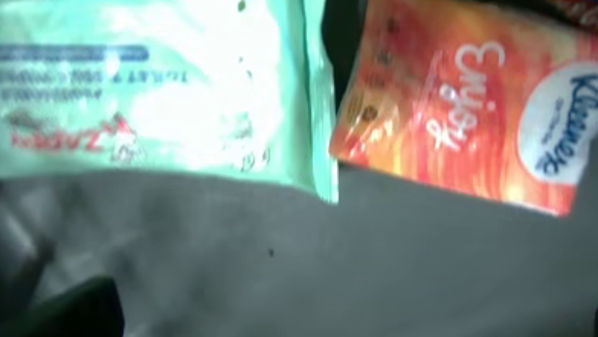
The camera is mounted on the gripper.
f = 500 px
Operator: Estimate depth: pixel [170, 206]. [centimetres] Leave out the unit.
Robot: 19.6
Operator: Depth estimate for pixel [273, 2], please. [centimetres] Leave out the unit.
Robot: 13.9
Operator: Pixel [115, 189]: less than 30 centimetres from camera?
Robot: yep
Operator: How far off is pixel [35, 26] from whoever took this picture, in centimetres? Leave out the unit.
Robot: 15.2
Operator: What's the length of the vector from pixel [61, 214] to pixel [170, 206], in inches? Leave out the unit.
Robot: 1.8
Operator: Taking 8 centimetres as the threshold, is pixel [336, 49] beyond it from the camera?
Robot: yep
